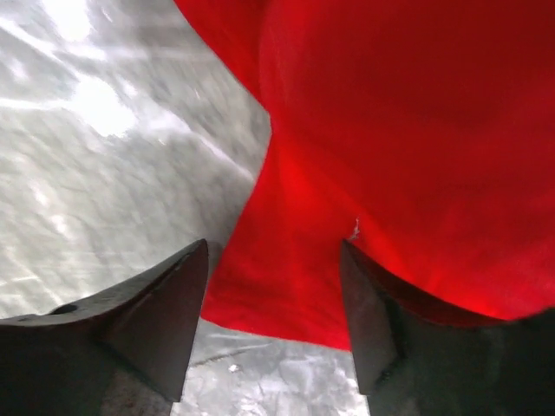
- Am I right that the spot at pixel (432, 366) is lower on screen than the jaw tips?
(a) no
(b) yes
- b
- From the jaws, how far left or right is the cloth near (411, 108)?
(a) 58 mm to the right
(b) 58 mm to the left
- a
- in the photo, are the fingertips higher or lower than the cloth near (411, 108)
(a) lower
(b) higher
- a
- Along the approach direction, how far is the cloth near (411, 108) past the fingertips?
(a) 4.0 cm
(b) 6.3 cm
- a
